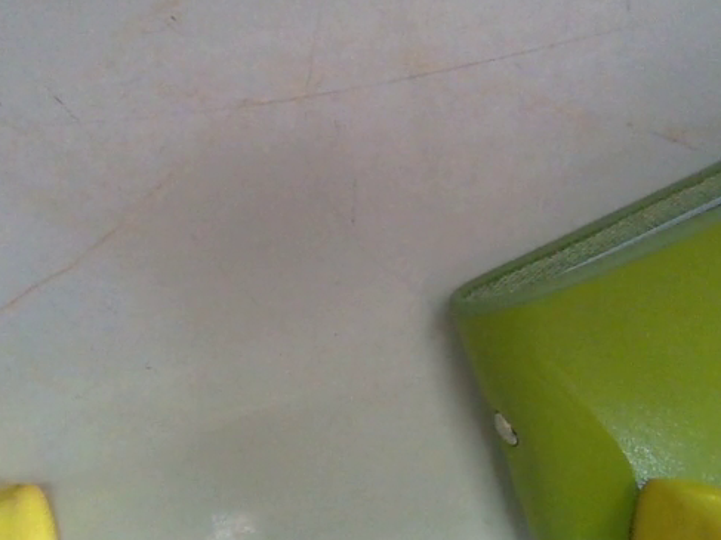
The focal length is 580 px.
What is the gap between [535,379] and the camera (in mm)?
86

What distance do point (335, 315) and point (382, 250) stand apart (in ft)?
0.043

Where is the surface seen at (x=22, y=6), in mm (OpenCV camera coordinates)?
(-48, -37, 81)

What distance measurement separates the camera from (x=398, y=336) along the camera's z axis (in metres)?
0.097

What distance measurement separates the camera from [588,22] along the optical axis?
0.096 meters

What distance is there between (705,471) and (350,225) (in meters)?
0.069

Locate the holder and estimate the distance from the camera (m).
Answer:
(683, 370), 0.091 m

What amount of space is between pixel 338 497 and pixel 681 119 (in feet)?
0.285

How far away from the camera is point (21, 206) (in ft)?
0.275

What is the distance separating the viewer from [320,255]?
0.093 m

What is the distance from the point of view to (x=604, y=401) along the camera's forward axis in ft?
0.290

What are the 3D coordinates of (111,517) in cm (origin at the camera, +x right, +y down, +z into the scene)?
(-4.1, 4.1, 9.2)

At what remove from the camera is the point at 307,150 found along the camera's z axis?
0.091 m

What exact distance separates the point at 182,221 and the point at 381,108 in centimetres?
3.5

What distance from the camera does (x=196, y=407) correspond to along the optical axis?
92mm
